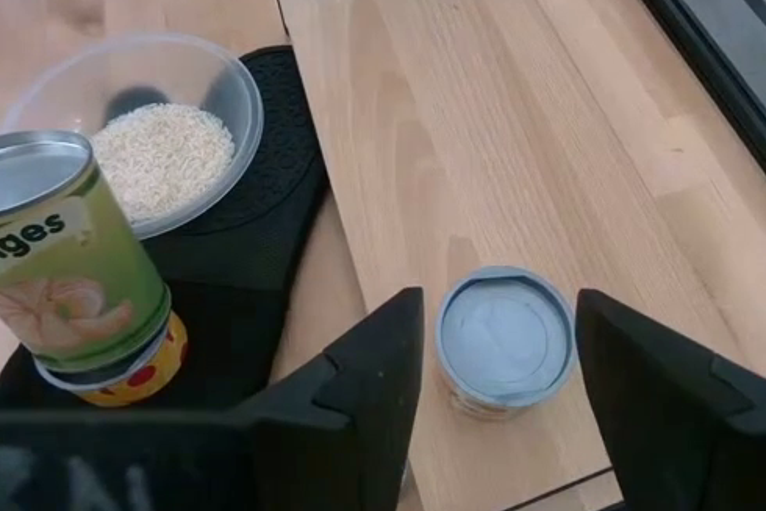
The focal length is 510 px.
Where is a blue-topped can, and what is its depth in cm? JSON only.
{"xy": [502, 336], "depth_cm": 22.7}
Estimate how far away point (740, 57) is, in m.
1.713
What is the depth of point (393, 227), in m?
0.313
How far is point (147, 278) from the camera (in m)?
0.261
